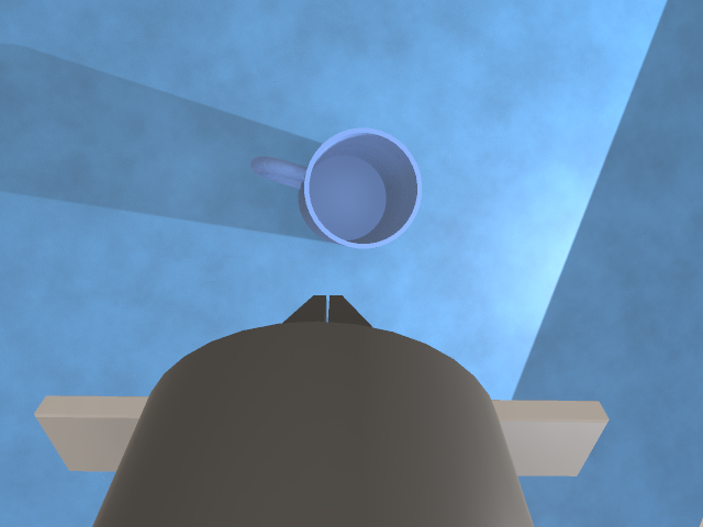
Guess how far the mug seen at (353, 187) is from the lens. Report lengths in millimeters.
361

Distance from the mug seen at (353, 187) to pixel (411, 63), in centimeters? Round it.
11

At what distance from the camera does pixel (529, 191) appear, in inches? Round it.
15

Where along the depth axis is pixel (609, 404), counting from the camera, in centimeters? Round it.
42

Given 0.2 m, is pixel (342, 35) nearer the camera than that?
No

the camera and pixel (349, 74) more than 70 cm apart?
No

